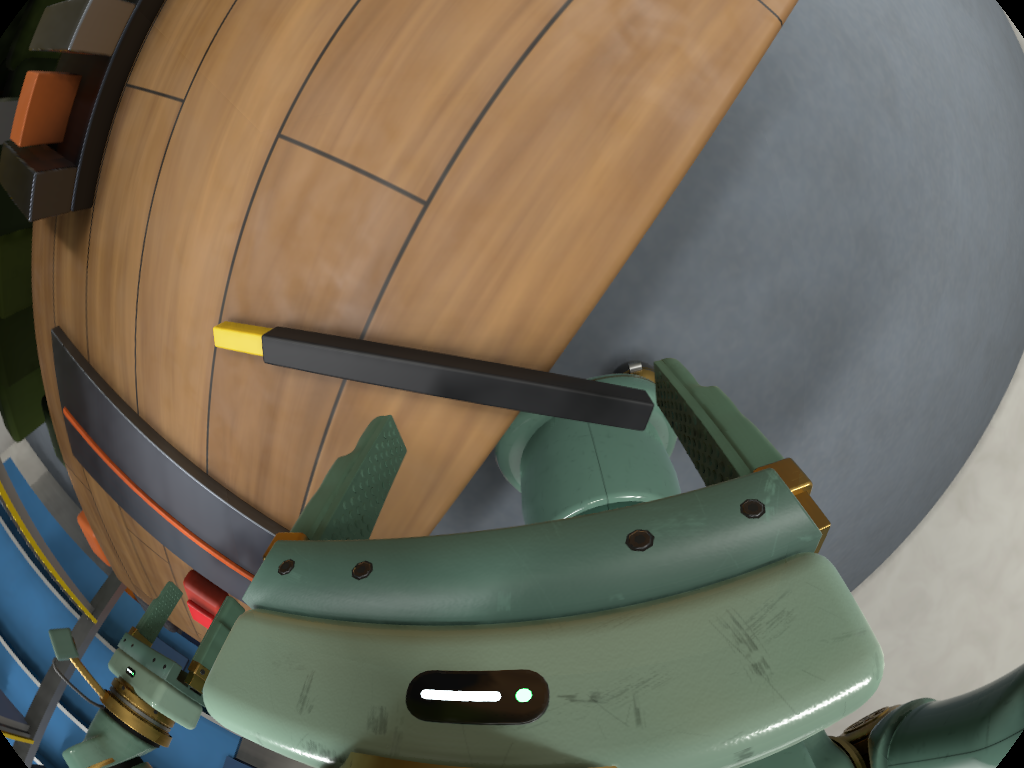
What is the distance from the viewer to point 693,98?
0.433 ft

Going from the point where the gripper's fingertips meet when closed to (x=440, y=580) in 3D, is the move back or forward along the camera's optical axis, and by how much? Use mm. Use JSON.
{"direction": "back", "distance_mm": 96}

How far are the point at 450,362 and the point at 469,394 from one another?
1.9 cm

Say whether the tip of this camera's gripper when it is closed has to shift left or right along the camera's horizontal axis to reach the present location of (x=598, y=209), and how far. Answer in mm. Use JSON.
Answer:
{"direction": "right", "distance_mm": 37}

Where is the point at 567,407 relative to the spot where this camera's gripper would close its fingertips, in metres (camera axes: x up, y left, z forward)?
(-0.001, -0.024, 0.035)

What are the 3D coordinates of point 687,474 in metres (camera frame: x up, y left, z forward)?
(-0.331, -0.642, 1.232)

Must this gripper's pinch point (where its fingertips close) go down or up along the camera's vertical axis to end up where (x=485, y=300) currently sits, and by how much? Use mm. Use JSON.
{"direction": "up", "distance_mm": 52}

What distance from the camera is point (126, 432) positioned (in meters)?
0.219

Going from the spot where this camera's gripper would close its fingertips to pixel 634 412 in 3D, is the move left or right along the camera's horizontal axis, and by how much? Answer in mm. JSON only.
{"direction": "right", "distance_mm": 60}

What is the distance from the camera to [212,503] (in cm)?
24.5

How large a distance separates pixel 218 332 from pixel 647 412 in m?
0.255

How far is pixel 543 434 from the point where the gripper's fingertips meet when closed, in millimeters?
670

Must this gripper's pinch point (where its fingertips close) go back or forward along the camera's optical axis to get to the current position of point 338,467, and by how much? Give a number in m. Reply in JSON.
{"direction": "back", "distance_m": 0.031}

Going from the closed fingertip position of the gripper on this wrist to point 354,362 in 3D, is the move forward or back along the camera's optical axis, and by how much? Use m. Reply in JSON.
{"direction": "forward", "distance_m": 0.027}

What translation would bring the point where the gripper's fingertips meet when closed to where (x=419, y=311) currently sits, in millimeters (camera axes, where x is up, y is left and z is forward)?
(48, 52, 34)

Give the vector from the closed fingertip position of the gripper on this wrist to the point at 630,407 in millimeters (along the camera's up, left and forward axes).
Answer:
(-2, -57, 35)

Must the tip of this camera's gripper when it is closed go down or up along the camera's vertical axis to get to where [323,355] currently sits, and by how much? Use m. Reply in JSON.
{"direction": "up", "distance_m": 0.025}

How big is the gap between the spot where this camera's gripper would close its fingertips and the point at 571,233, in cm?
8.7

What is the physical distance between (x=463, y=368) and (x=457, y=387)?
0.40 inches

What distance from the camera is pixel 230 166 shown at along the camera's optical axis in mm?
146
